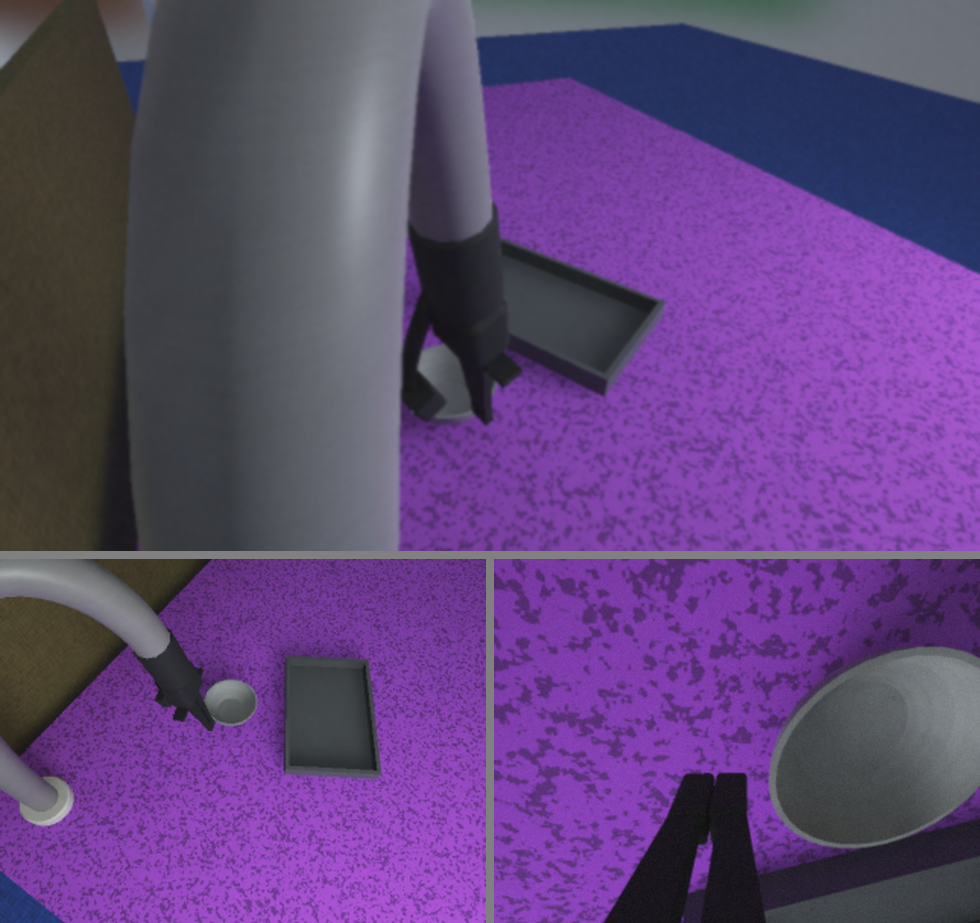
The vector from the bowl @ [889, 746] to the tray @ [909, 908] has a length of 7.9 inches.
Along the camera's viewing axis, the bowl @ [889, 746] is 6.2 inches out.
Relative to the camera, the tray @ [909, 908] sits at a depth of 10.5 inches.
